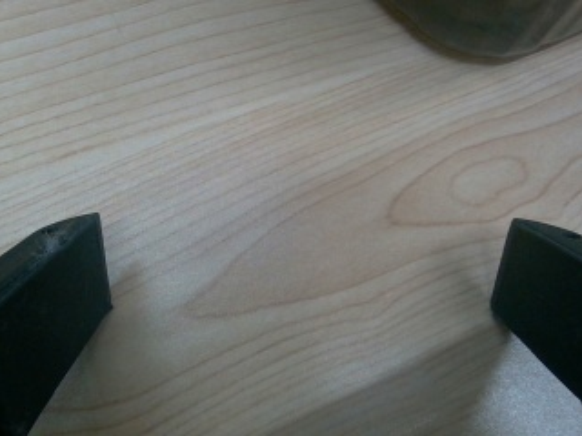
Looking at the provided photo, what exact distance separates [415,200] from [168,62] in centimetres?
8.9

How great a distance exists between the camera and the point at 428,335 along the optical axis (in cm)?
9.6

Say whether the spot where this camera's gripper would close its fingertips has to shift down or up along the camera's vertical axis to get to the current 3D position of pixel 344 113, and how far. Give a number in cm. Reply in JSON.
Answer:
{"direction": "up", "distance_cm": 4.0}

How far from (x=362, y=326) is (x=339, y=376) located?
0.013 metres

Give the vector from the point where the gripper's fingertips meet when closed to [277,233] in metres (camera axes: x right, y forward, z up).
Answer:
(-0.005, -0.010, 0.003)

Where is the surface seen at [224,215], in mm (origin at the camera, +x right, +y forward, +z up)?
(-18, 105, 1)

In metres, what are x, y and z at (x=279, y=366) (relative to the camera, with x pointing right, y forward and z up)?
(-0.003, 0.090, -0.034)

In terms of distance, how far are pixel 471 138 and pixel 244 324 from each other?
8.6 cm

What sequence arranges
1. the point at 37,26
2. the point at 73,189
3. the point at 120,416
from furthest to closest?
the point at 37,26, the point at 73,189, the point at 120,416

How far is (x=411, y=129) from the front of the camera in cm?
12.2

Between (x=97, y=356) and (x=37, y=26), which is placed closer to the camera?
(x=97, y=356)

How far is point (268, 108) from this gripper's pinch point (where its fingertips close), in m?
0.043

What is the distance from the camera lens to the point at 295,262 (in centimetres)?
10.1

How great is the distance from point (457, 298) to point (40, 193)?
113 mm

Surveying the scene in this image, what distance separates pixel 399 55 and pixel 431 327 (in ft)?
0.293

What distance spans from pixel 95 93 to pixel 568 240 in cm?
12.7

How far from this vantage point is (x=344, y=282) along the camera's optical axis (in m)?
0.100

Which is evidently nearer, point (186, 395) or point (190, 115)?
point (186, 395)

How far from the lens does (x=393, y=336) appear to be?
0.312 feet

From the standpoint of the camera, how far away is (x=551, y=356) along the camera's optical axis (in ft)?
0.243

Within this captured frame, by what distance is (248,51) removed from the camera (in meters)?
0.131

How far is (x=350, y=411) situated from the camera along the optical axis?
0.087 meters

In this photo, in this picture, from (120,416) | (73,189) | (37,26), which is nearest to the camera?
(120,416)

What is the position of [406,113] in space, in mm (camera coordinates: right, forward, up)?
(35, 124, 32)

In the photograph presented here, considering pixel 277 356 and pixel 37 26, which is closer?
pixel 277 356

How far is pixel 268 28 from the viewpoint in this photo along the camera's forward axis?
0.137 m

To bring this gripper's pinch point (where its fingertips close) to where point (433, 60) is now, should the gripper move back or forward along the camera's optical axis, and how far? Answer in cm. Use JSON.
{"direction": "forward", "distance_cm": 2.1}
